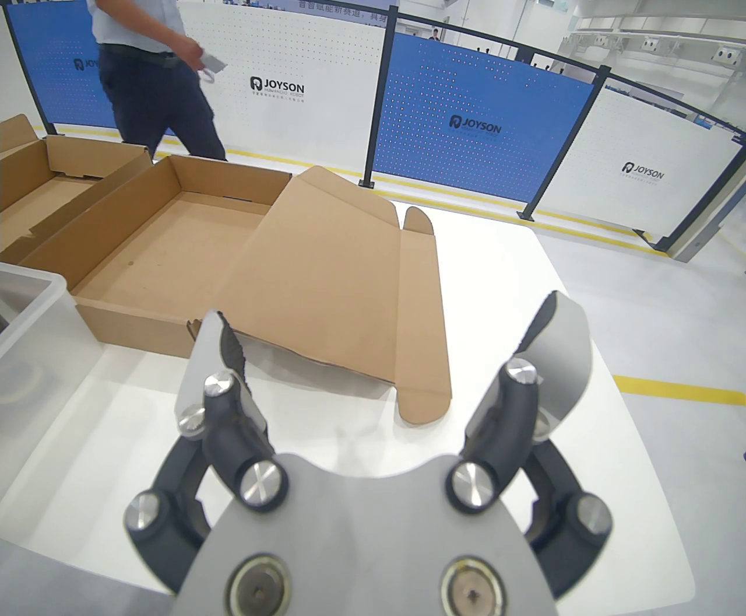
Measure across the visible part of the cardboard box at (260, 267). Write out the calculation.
Physical size ≈ 48.2 cm
Edge pixels: (75, 218), (442, 315)
Size in the image = √((442 − 75)² + (315 − 218)²) = 380 px
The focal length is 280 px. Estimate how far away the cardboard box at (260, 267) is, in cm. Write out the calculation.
Distance from the camera = focal length × physical size ÷ size in the image = 280 × 48.2 ÷ 380 = 35.5 cm
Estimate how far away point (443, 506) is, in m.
0.06
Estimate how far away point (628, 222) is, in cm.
241.7
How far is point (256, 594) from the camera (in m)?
0.04
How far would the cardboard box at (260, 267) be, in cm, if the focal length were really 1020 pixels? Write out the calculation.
Distance from the camera = focal length × physical size ÷ size in the image = 1020 × 48.2 ÷ 380 = 129.4 cm
